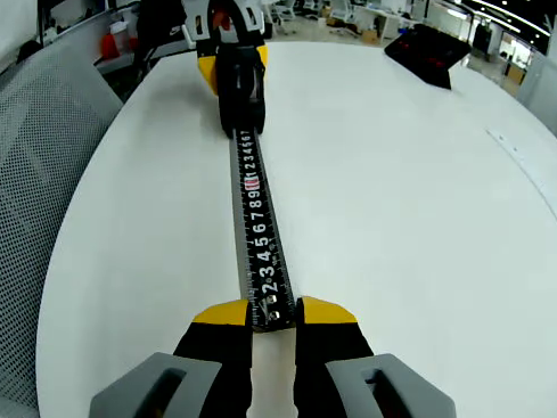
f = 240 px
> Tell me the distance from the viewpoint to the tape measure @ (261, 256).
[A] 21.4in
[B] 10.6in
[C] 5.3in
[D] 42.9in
C
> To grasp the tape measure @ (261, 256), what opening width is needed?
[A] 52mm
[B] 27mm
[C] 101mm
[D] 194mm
B
